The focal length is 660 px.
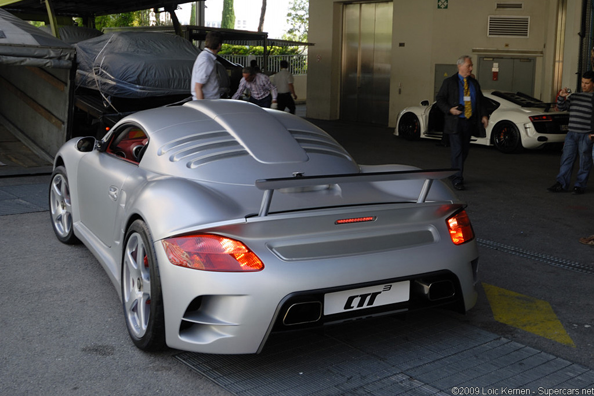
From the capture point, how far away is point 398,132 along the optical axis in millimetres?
15727

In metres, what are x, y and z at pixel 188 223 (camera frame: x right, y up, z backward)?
(-0.54, -0.13, -3.28)

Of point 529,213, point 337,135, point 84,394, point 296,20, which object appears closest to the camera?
point 84,394

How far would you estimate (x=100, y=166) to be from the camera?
4727mm

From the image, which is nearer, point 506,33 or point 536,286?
point 536,286

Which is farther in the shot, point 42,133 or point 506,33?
point 506,33

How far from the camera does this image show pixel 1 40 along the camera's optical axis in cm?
859

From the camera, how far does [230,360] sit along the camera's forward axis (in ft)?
11.5

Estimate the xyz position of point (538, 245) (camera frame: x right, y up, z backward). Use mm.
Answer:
(2253, -444, -6125)

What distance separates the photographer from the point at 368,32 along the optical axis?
20297 millimetres

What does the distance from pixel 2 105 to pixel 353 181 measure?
10673 mm

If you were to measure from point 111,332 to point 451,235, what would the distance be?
2062mm

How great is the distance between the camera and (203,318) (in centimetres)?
321

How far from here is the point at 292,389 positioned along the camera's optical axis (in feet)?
10.5

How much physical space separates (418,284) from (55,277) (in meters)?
2.83

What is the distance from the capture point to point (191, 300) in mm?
3180

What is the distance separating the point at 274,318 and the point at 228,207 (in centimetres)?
63

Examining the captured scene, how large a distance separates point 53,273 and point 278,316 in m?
2.52

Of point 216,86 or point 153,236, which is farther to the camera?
point 216,86

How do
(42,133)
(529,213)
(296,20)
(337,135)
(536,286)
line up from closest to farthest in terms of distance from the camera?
(536,286), (529,213), (42,133), (337,135), (296,20)

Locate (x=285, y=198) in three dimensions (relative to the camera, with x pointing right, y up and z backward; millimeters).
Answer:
(-65, -3, -3590)

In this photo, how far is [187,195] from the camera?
137 inches

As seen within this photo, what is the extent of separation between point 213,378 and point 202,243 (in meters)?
0.70
